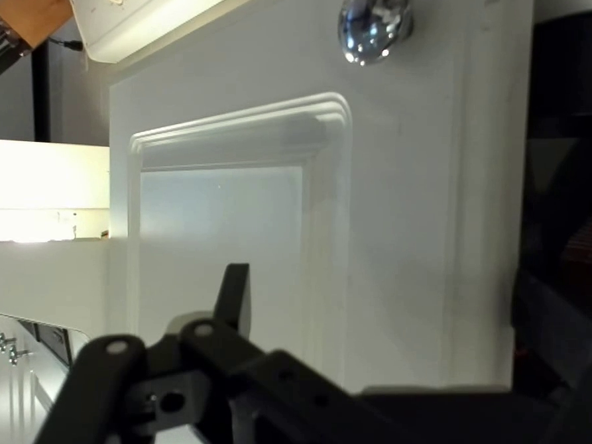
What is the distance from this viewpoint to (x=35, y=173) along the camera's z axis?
1.08 m

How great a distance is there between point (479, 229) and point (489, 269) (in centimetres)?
1.3

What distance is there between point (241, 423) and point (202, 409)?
0.02 meters

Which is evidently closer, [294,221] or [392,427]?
[392,427]

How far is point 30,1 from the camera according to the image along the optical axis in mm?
1139

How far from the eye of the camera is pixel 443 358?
0.530 feet

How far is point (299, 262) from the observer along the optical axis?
0.22 meters

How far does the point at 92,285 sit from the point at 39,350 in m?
0.27

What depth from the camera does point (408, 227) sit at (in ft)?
0.57

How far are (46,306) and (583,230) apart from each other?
0.43 m

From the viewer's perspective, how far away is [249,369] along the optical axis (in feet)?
0.30

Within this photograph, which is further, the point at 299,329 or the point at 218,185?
the point at 218,185

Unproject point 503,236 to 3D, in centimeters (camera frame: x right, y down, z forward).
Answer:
(6.5, 0.4, 15.3)

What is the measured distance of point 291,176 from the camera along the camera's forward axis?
0.23 meters

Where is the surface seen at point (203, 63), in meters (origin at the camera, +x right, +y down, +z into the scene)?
(-0.055, -0.094, 0.289)

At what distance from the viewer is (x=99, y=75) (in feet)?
4.40

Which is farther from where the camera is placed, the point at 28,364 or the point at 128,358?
the point at 28,364

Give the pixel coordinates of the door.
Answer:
[236,223]
